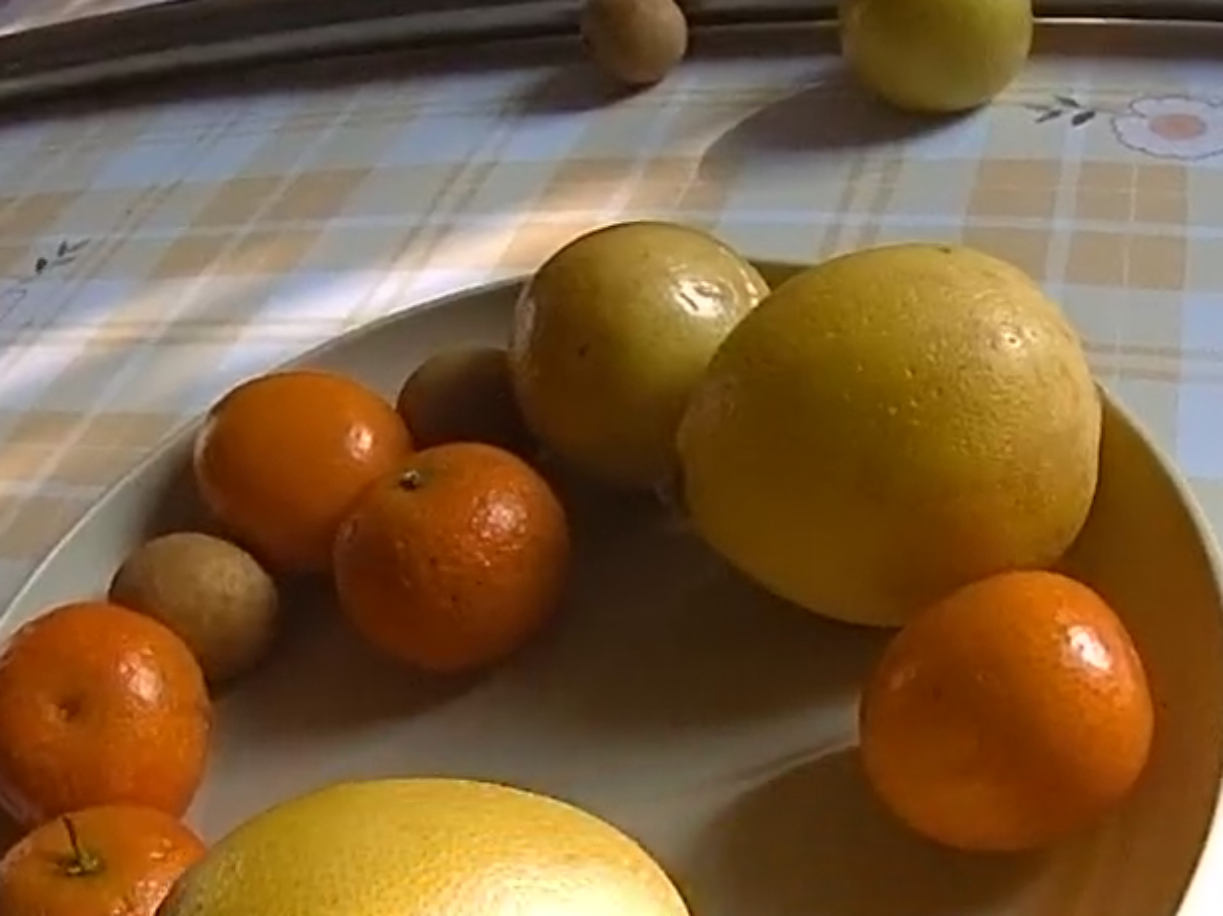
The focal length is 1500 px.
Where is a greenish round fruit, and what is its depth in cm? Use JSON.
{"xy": [633, 356], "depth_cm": 22.9}
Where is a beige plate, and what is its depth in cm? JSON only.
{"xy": [1164, 505], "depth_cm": 19.1}
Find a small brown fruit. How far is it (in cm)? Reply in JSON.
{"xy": [637, 30], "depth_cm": 36.8}
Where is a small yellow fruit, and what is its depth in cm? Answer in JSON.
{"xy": [936, 20], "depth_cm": 30.9}
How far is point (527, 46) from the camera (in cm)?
41.9
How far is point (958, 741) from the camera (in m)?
0.175
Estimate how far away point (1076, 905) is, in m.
0.173
